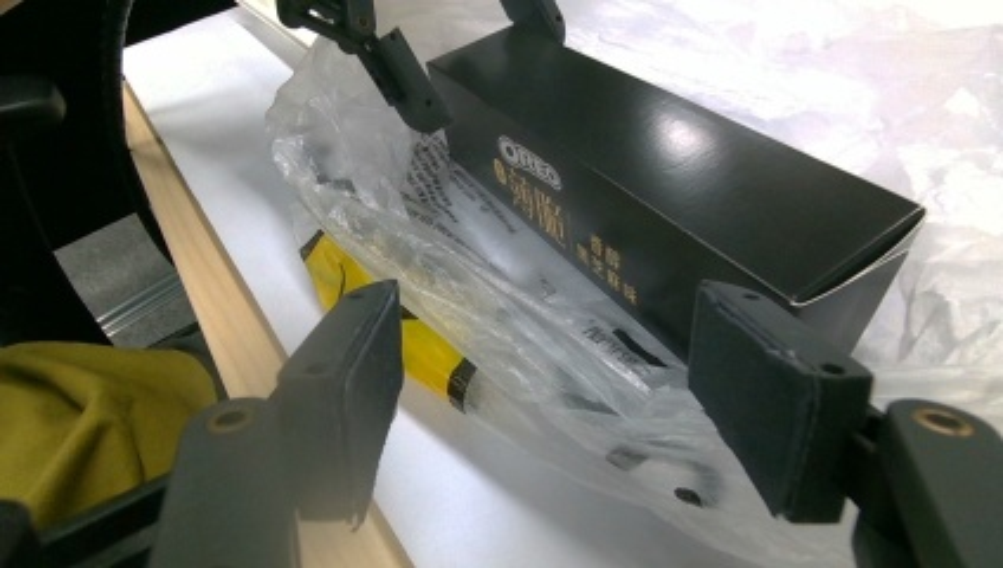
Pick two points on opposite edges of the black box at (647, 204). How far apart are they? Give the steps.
True span ≈ 6.7 cm
Edge pixels: (608, 291), (692, 106)
Span in the image = sqrt((692 - 608)^2 + (291 - 106)^2) = 203 px
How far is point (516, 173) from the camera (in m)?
0.202
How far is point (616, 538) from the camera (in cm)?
14.6
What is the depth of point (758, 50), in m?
0.298
